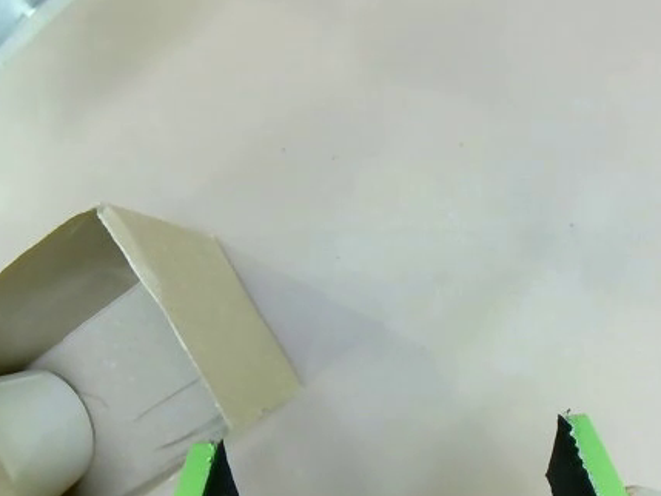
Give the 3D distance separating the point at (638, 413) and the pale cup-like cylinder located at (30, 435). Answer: approx 25.9 centimetres
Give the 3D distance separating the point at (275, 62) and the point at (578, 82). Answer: approx 14.4 centimetres
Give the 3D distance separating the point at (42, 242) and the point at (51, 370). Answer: approx 11.9 centimetres
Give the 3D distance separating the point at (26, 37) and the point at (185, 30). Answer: approx 157.8 centimetres
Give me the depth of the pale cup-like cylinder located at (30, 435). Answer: About 20.0 centimetres.
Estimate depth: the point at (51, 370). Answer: It's roughly 26.0 centimetres from the lens.
